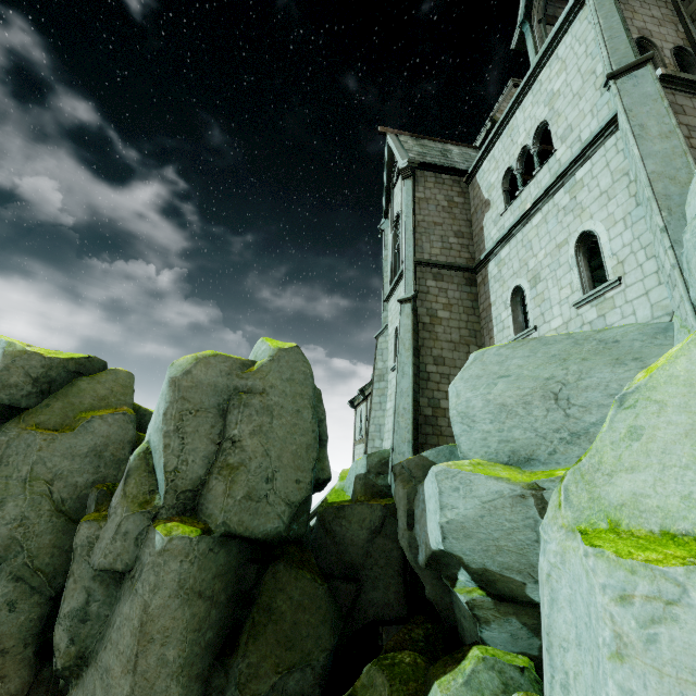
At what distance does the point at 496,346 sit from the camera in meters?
8.70

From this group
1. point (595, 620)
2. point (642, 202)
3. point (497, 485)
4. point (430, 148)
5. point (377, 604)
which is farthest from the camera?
point (430, 148)

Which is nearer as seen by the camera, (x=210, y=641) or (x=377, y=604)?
(x=210, y=641)

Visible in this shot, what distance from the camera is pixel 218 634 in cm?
735

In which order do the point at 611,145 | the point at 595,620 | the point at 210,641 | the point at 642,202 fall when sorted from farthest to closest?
the point at 611,145 > the point at 642,202 > the point at 210,641 > the point at 595,620

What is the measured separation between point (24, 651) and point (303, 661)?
592 cm

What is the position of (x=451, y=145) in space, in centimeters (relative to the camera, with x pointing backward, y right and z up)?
(-2114, 631, 1232)

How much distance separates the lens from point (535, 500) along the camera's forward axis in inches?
228

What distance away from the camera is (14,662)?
7266 millimetres

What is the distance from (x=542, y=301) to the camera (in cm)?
1124

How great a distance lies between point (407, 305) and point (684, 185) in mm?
8800

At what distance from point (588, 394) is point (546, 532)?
5359 millimetres

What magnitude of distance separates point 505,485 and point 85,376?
37.2 ft

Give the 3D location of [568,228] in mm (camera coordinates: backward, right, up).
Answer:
(-10438, 6605, 3572)

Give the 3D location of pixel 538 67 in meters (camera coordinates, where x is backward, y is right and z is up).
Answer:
(-12.53, 6.87, 10.08)

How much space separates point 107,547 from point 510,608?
26.1 feet

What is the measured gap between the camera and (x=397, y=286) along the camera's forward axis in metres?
17.2

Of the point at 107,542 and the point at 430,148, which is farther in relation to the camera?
the point at 430,148

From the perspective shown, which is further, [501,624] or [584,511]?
[501,624]

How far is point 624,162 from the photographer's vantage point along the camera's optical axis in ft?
28.6

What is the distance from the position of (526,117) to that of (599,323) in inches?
358

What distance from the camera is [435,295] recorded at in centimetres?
1511

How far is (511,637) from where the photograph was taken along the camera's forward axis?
621 centimetres
